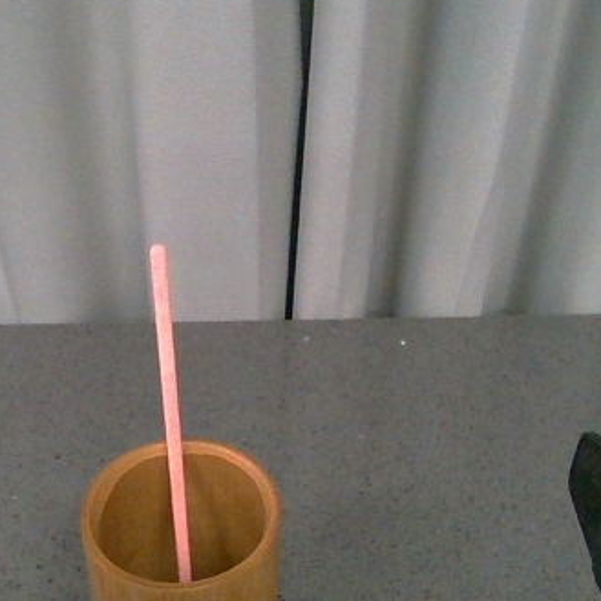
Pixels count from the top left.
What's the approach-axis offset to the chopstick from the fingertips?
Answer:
about 16.9 cm
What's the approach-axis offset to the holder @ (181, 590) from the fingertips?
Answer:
about 9.5 cm
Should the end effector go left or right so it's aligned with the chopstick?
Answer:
left
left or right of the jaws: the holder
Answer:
left
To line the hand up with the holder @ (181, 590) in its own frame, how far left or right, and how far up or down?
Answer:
1.4 cm to the left and 15.4 cm down
